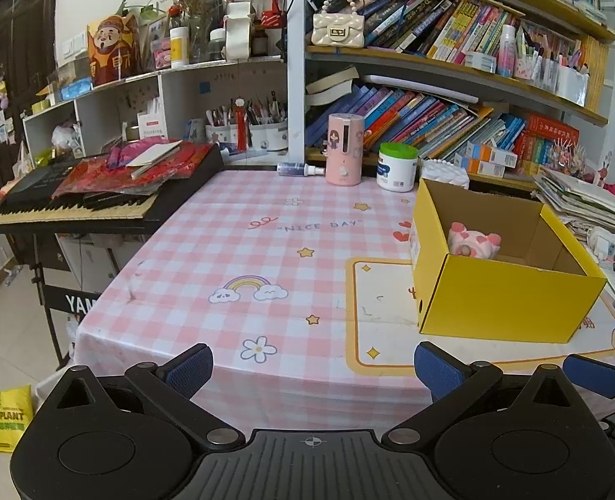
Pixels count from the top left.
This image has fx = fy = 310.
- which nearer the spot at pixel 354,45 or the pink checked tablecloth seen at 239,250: the pink checked tablecloth seen at 239,250
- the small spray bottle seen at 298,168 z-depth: 764 millimetres
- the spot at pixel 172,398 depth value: 71 millimetres
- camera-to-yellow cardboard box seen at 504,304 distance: 301 millimetres
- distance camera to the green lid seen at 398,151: 702 millimetres
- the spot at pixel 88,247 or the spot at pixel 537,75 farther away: the spot at pixel 88,247
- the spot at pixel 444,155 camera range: 803 millimetres
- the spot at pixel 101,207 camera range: 624 millimetres
